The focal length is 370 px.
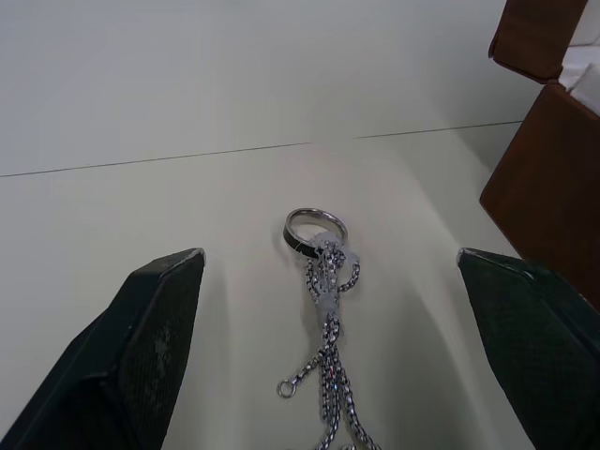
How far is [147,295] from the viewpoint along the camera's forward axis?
67 millimetres

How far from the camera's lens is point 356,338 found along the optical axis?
4.44 inches

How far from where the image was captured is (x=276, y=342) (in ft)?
0.367

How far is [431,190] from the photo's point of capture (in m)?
0.160

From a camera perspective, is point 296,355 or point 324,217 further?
point 324,217

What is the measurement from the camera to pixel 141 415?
0.200ft

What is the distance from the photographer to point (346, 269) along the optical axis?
12.7 cm

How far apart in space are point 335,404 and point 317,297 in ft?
0.103

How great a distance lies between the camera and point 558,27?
113mm

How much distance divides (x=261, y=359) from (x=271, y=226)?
0.169 feet

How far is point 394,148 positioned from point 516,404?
13.0cm

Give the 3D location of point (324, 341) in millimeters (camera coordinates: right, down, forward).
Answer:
(7, 34, 106)

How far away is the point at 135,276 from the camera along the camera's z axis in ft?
0.242

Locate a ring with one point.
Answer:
[298, 245]

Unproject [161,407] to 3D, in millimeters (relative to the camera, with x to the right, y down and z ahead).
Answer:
(-26, 34, 69)

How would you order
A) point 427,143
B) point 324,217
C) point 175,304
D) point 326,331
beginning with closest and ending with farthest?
point 175,304
point 326,331
point 324,217
point 427,143

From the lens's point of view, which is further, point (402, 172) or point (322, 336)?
point (402, 172)

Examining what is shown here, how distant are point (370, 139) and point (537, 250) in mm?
92
